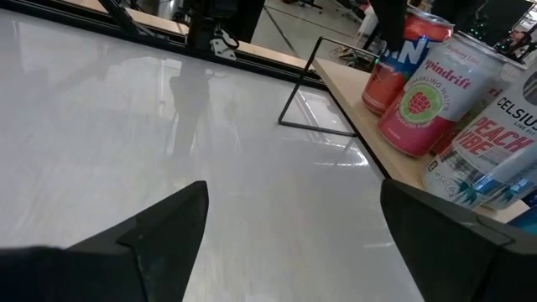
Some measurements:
- How far must I push the gripper forward so the fingertips line up with the red-and-white canned beverage at (451, 79)?
- About 6.5 inches.
- How far must I push the gripper forward so the fingertips line up with the can at (428, 29)?
- About 9.1 inches.
- Left or right: where is the red-and-white canned beverage at (451, 79) relative to the jaws?
- Right.
- From the wrist cam's point of view, where is the can at (428, 29) relative to the gripper's aim, horizontally and vertically?
- 6.4 inches to the right and 3.0 inches up.
- Wrist camera view: which way, up or down, to aim the gripper at the red-and-white canned beverage at (451, 79)?
- Up.
